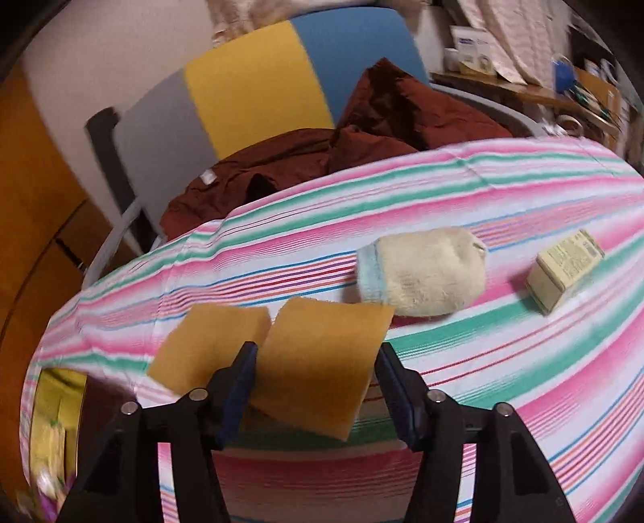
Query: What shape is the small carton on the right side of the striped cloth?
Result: It is a rectangular box.
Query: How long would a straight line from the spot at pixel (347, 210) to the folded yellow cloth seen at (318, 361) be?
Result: 15.5 centimetres
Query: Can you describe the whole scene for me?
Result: A table covered with a colourful striped cloth holds two yellow-orange folded cloths, a rolled pale fabric item and a small box, with black gripper fingers reaching in from the bottom. Behind it is a chair with grey, yellow and blue sections and a dark reddish-brown garment on it. A cluttered wooden surface is visible in the top right.
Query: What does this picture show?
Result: It shows a robot gripper over a striped tablecloth with a few small household items on it, in front of a chair.
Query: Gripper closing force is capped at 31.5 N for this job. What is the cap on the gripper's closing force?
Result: The closing force is capped at 31.5 N.
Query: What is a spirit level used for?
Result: It is used to check whether a surface is level or upright.
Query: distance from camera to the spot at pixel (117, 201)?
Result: 77.9 centimetres
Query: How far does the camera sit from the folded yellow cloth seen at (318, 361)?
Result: 9.8 centimetres
